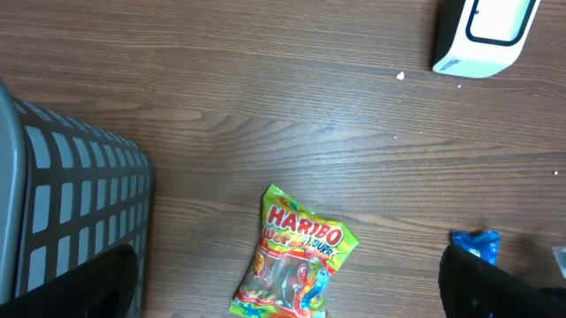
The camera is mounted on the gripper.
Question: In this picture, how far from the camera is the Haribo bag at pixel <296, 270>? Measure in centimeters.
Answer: 37.8 centimetres.

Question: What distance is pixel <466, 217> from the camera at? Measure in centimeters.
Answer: 41.8 centimetres.

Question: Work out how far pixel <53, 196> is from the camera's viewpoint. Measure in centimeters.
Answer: 17.2 centimetres.

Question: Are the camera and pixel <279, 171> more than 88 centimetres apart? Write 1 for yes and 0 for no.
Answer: 0

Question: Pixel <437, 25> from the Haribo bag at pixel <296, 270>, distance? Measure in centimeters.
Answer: 40.2 centimetres.

